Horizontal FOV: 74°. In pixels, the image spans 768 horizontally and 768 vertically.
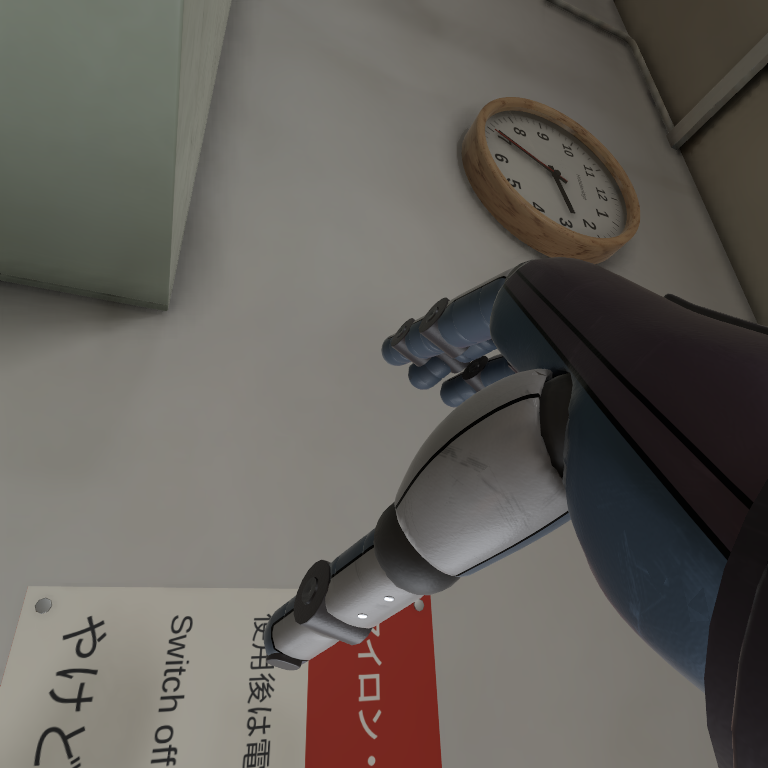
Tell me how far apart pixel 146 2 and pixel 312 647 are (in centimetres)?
29.2

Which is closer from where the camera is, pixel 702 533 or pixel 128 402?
pixel 702 533

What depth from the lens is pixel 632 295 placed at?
0.083 meters

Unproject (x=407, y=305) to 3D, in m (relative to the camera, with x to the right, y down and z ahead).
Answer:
(0.027, -0.090, 0.581)

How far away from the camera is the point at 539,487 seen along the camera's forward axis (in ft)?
0.245

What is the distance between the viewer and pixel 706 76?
1048mm

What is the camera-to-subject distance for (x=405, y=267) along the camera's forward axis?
607 mm

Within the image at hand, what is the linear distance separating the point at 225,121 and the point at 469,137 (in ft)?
1.140

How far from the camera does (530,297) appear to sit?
0.322 ft

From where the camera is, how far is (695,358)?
0.199 ft

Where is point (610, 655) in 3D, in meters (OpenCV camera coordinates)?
(0.216, 0.258, 0.481)

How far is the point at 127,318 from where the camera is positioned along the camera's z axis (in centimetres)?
44.6

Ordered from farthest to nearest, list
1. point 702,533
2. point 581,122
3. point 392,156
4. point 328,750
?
point 581,122 → point 392,156 → point 328,750 → point 702,533

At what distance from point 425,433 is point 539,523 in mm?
435

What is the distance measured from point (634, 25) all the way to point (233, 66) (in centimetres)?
114.1

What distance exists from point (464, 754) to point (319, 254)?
0.485 metres

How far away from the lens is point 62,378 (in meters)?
0.404

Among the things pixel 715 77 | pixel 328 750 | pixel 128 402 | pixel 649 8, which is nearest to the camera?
pixel 328 750

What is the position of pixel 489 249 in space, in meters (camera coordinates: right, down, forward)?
(0.143, -0.182, 0.684)

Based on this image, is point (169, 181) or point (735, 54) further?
point (735, 54)

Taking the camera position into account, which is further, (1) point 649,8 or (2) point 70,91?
(1) point 649,8

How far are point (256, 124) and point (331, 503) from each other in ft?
1.543

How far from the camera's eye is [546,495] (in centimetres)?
7.5
